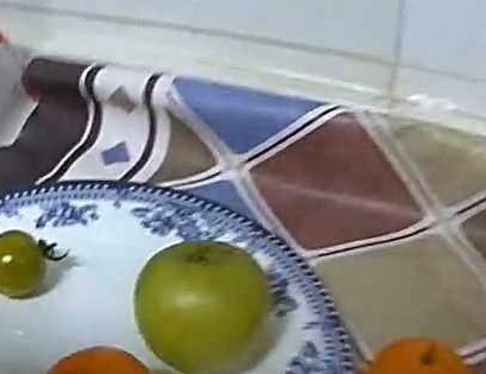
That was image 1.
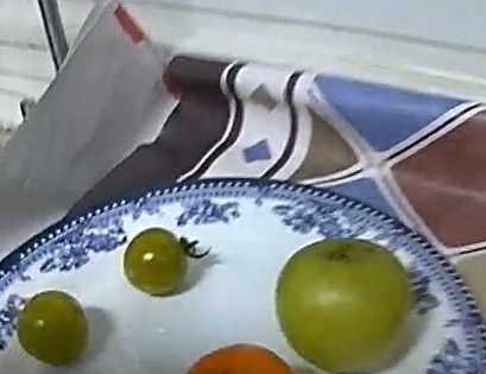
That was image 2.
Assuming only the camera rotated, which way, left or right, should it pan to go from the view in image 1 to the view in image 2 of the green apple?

left

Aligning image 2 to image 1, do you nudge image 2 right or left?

left

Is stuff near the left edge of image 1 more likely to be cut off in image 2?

no

